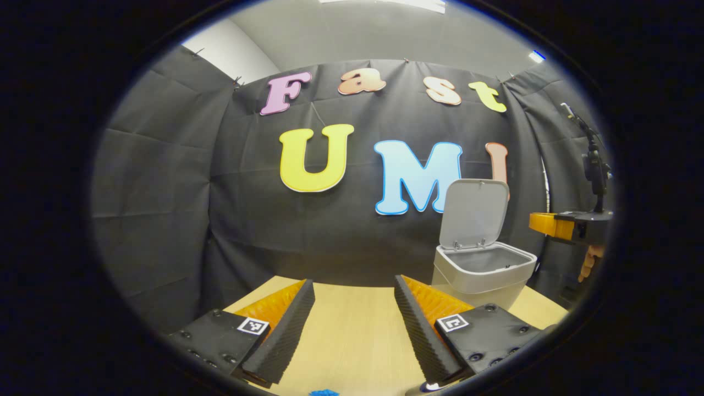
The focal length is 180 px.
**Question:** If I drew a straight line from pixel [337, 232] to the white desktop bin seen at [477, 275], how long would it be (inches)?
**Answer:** 20.5 inches

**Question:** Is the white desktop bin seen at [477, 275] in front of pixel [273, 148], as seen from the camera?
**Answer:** Yes

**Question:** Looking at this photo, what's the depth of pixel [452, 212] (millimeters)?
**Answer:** 403 millimeters

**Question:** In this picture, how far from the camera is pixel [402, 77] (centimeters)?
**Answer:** 65.0 centimeters

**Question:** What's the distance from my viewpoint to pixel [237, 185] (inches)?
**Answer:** 28.4 inches

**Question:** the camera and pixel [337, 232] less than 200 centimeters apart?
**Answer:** Yes

